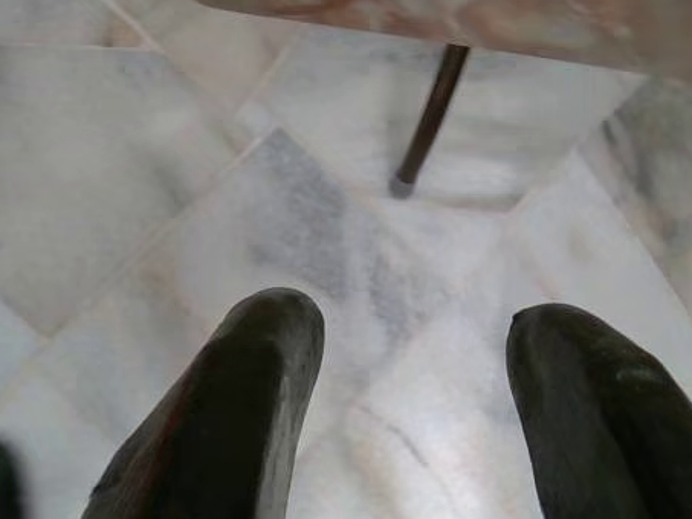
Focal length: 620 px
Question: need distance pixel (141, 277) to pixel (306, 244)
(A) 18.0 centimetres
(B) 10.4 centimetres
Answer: A

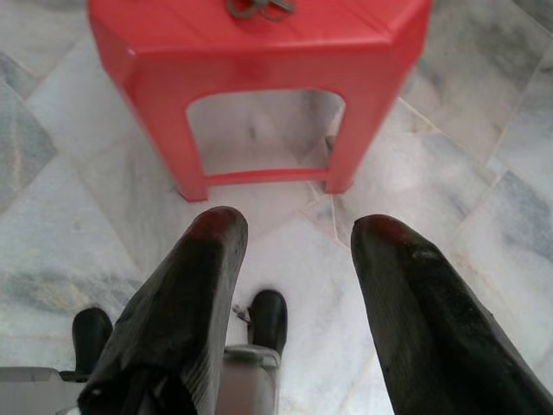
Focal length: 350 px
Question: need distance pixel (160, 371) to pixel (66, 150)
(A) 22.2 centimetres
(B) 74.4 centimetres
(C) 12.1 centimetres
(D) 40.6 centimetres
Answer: B

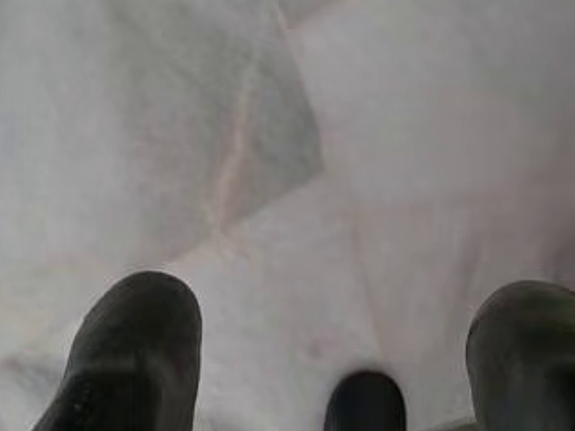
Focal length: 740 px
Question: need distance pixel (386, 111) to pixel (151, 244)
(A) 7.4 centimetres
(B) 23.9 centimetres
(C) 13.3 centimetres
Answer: B

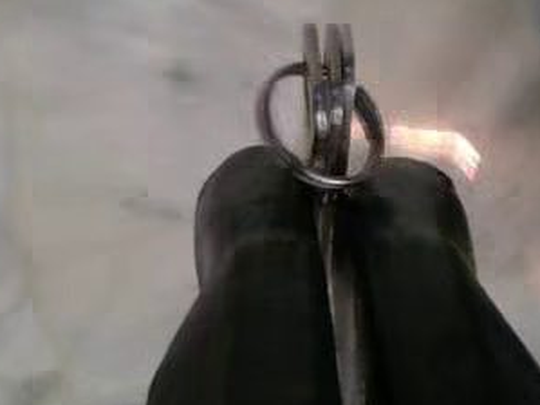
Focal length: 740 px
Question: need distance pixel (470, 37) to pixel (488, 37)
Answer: 2.8 centimetres

